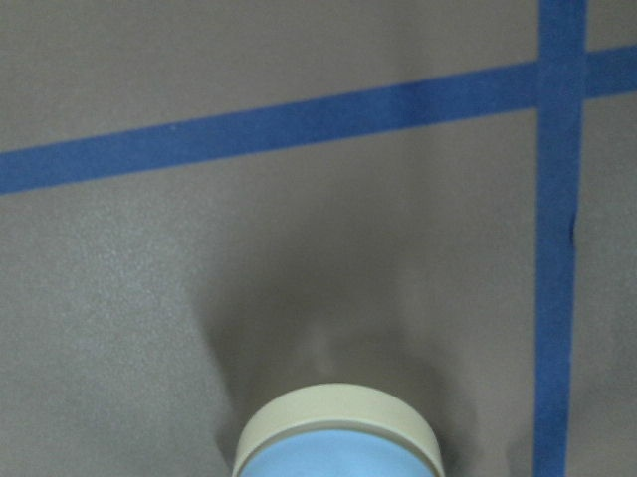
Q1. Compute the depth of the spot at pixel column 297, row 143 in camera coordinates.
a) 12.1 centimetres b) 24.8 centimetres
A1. a)

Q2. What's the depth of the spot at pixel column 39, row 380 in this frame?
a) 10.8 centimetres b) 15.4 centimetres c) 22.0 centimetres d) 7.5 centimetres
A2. b)

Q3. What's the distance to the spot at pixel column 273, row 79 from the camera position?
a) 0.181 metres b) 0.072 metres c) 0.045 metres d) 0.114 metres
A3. d)

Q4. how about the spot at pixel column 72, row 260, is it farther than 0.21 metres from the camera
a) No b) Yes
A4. a)

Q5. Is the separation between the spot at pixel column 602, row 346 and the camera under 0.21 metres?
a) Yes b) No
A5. a)

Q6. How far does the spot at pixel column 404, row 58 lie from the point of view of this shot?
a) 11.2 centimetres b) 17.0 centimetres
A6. a)

